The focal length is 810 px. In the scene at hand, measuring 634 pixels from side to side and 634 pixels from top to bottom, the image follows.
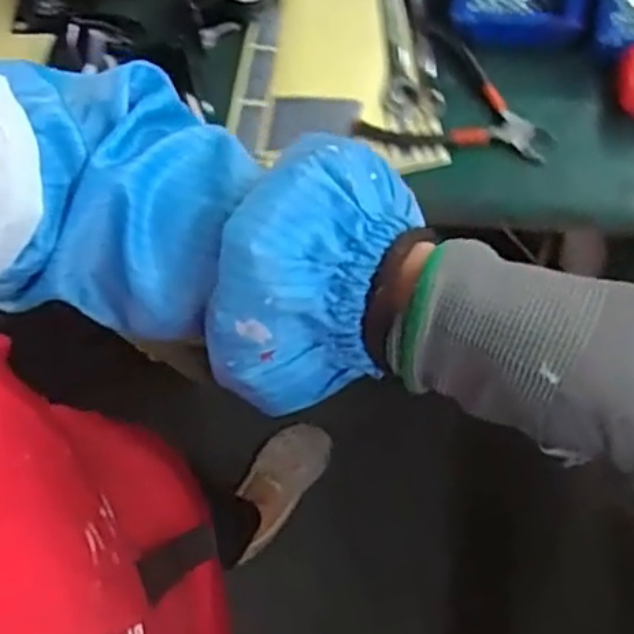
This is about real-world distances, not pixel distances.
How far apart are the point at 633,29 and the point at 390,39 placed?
0.20 meters

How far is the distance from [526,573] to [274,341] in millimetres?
1010

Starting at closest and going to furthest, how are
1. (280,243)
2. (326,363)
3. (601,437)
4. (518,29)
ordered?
(601,437) < (280,243) < (326,363) < (518,29)

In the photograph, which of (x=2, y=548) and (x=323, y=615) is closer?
(x=2, y=548)

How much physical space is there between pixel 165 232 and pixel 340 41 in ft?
1.50

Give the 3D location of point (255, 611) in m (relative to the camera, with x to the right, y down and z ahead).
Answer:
(-0.086, 0.428, 1.240)

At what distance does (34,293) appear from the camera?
1.105 feet

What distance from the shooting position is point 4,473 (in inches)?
10.74

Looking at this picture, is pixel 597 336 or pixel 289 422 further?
pixel 289 422

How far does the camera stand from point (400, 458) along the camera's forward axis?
125.8 centimetres

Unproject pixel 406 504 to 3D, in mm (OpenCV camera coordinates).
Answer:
(137, 282, 1247)

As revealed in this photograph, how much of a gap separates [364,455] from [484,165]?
73.4cm

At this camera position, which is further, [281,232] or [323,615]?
[323,615]

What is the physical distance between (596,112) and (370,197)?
393 millimetres

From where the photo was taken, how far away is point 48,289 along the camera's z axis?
33.1 centimetres

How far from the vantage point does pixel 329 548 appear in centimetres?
125.1

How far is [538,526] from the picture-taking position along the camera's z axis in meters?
1.19

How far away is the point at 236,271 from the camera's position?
0.28m

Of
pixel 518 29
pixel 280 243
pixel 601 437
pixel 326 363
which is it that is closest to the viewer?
pixel 601 437

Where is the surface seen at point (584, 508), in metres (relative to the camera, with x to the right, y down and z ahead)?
(0.389, 0.278, 1.174)

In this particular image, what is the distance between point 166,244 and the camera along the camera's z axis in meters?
0.32

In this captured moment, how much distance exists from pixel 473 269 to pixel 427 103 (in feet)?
1.26

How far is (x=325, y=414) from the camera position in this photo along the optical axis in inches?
50.26
